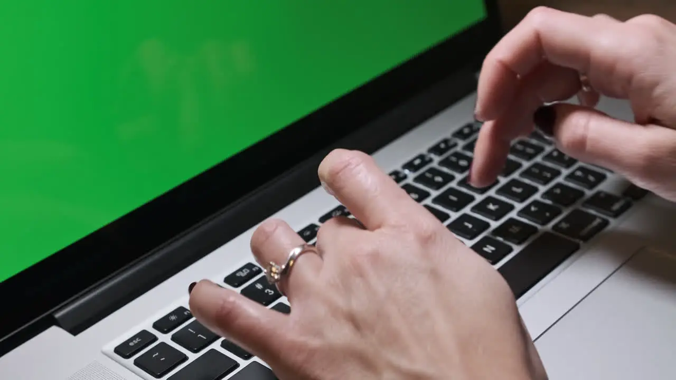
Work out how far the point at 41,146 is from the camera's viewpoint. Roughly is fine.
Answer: The distance between the lens and the point at 41,146 is 441 millimeters.
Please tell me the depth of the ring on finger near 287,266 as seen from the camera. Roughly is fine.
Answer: Seen from the camera, the ring on finger near 287,266 lies at a depth of 394 millimeters.
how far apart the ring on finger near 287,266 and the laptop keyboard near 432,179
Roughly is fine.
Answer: The distance separating the ring on finger near 287,266 and the laptop keyboard near 432,179 is roughly 140 millimeters.
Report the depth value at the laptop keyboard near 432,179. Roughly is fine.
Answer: The camera sees the laptop keyboard near 432,179 at a depth of 515 millimeters.
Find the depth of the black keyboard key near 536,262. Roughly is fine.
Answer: Relative to the camera, the black keyboard key near 536,262 sits at a depth of 459 millimeters.
